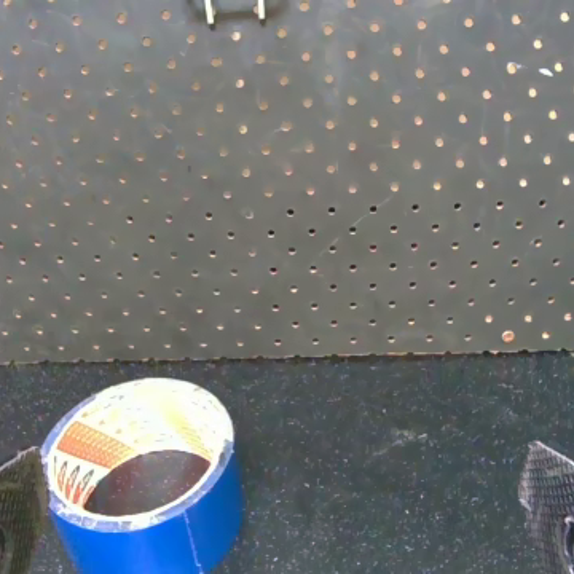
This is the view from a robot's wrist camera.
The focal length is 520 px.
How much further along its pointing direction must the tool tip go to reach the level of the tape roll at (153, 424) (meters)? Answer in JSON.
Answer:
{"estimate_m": 0.149}
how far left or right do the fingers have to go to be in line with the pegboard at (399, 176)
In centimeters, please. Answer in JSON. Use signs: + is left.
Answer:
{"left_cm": -6.5}
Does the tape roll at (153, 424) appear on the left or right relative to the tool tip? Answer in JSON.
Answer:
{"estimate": "left"}
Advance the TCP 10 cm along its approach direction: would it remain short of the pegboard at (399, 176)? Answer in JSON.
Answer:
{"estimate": true}
